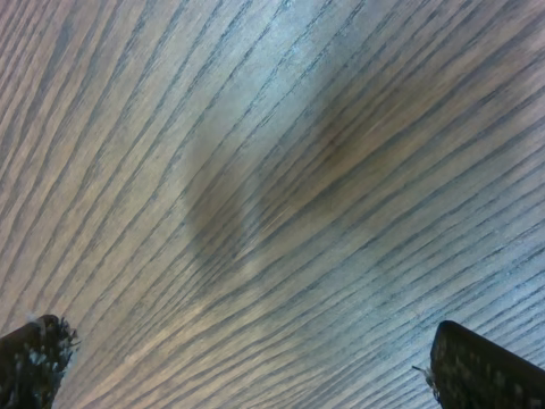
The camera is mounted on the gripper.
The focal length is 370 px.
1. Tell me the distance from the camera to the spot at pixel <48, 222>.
7.1 in
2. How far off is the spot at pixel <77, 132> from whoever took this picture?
6.4 in
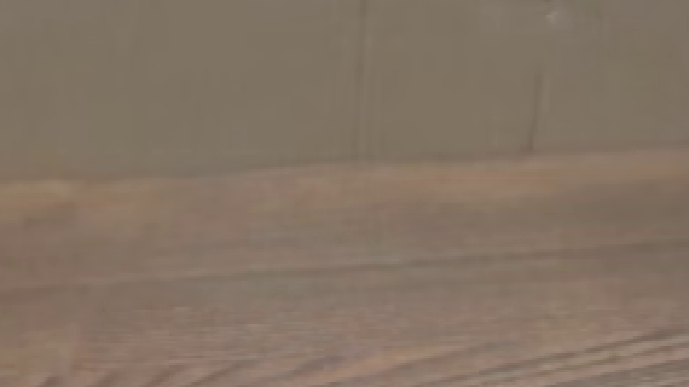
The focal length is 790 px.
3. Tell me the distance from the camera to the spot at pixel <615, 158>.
26.0 in
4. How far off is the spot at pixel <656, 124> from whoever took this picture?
26.9 in
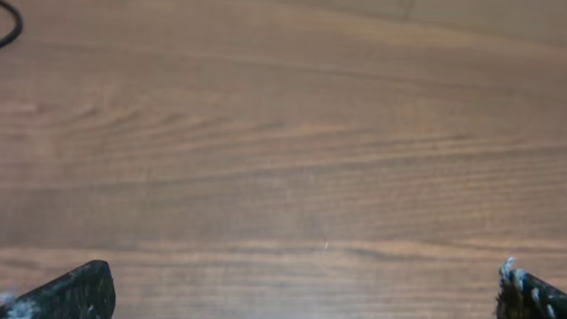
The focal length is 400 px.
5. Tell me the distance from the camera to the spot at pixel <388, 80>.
16.6 in
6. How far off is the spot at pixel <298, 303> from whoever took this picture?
8.9 in
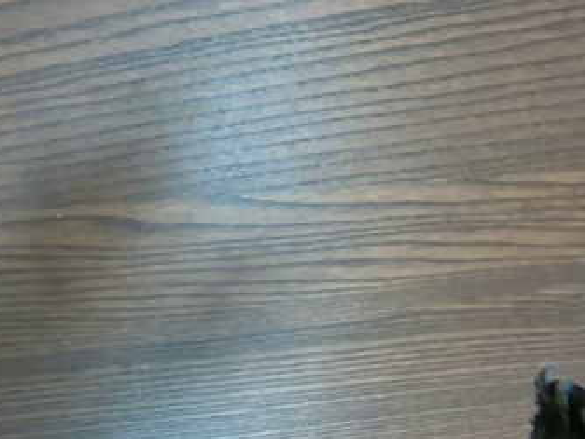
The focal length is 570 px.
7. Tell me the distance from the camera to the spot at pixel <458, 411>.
13.1 in
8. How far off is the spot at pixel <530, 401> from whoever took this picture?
13.5 in
